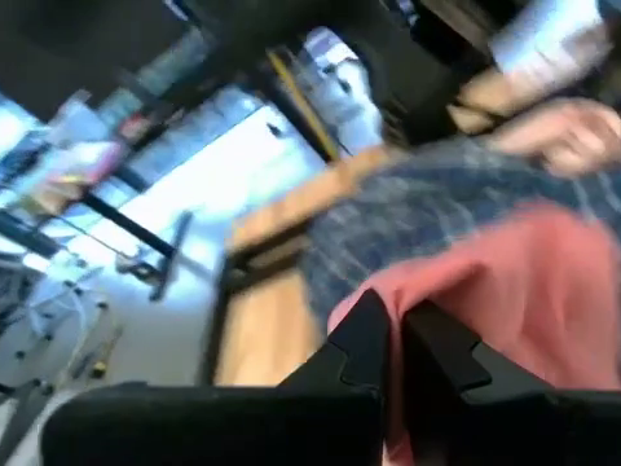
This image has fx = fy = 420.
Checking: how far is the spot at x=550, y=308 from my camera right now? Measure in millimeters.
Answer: 98 millimeters
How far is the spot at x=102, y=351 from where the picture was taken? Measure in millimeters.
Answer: 2648 millimeters
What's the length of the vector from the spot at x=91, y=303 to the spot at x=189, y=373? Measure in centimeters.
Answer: 156.9 centimeters
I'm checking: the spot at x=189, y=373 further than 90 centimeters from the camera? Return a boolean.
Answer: True
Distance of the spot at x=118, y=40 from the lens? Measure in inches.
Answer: 98.9 inches
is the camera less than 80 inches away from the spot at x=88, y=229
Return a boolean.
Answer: False
